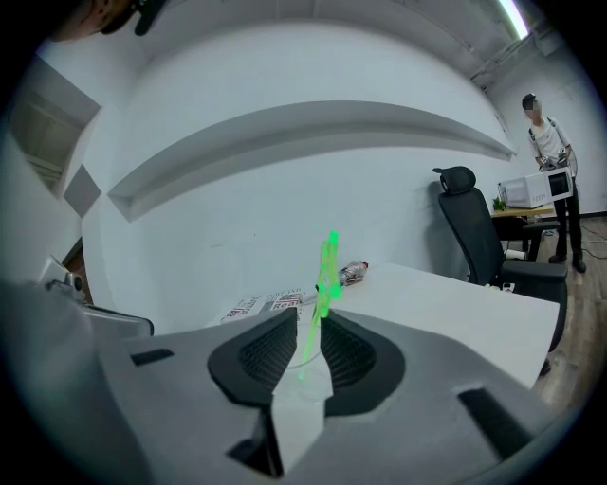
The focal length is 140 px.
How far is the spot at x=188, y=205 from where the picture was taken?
554 mm
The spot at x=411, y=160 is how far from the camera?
656 mm
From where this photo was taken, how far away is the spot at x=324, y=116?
537 mm
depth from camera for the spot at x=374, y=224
623 mm
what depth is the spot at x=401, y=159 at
649 mm
